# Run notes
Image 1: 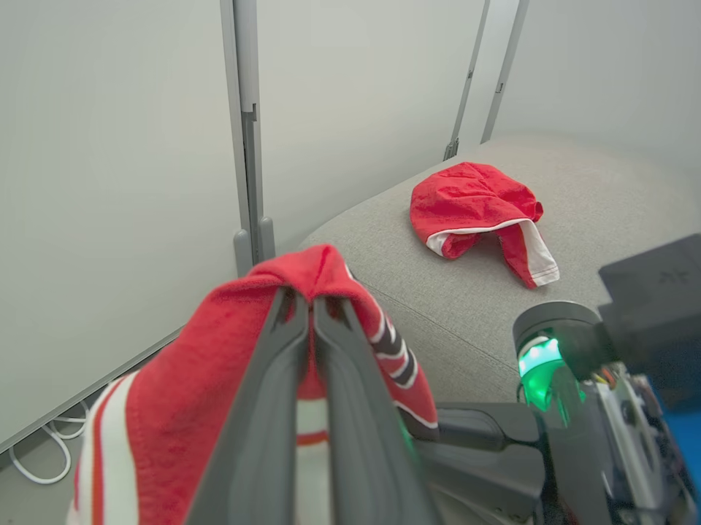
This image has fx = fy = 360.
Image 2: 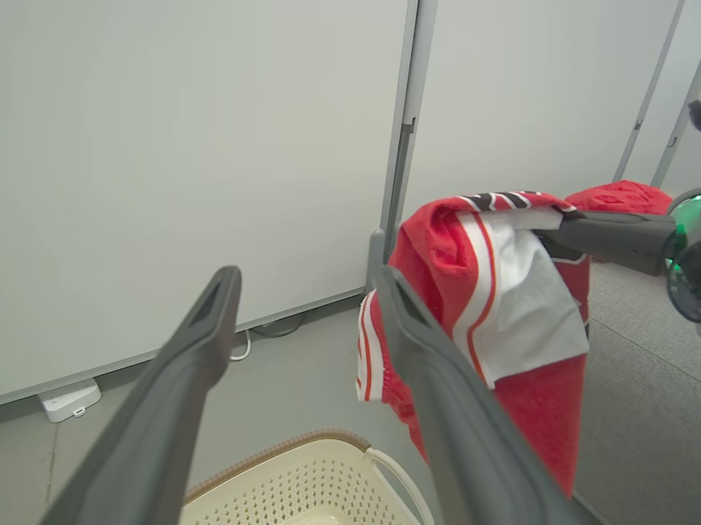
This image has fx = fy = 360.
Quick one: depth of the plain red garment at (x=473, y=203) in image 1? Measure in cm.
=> 51.3 cm.
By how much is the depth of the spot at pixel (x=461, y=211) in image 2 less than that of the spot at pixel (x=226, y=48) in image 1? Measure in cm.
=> 39.8 cm.
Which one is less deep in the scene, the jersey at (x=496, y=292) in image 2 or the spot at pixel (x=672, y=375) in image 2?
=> The jersey at (x=496, y=292) in image 2.
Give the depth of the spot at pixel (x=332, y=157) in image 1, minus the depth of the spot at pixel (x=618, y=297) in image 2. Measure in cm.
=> 48.7 cm.
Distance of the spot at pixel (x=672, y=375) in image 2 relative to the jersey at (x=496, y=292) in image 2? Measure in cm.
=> 34.9 cm.
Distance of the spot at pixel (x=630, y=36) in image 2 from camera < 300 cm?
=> Yes.
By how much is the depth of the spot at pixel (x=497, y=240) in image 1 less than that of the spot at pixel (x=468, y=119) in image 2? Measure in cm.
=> 34.1 cm.
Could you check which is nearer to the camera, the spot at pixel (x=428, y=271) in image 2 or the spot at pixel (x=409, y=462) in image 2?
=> The spot at pixel (x=428, y=271) in image 2.
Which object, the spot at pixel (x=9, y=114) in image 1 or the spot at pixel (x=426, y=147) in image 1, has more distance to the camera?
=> The spot at pixel (x=426, y=147) in image 1.
